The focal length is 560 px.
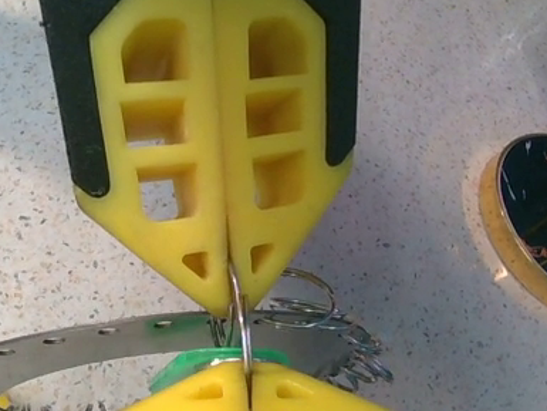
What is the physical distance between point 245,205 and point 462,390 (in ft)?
0.956

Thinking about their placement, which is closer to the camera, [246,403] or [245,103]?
[246,403]

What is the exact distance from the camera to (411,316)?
1.170 ft

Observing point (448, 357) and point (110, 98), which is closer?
point (110, 98)

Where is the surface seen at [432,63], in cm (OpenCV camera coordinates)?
(13.9, -12.5, 49.2)

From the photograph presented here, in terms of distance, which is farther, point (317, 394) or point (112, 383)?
point (112, 383)

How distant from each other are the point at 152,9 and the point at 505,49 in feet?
1.736

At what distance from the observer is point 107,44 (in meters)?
0.087

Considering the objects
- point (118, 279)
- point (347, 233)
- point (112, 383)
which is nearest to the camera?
point (112, 383)

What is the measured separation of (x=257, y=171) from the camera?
11.3 centimetres

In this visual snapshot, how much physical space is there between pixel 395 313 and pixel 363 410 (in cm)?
28.9

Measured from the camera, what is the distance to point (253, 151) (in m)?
0.100

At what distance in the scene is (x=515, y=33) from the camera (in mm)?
563

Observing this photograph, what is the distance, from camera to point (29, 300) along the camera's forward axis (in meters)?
0.281

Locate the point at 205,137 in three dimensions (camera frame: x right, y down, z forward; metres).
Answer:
(-0.012, -0.012, 0.096)

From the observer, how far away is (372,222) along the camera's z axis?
0.384 meters

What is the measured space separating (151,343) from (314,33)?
3.63 inches

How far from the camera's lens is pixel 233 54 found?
94 mm

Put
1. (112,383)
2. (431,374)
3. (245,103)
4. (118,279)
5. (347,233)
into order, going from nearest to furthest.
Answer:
(245,103)
(112,383)
(118,279)
(431,374)
(347,233)

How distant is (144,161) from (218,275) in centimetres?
2.6

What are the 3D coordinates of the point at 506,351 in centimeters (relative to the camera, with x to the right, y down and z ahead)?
(15.0, 9.4, 36.9)

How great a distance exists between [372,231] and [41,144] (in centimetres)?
21.9

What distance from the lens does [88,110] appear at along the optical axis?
89 millimetres
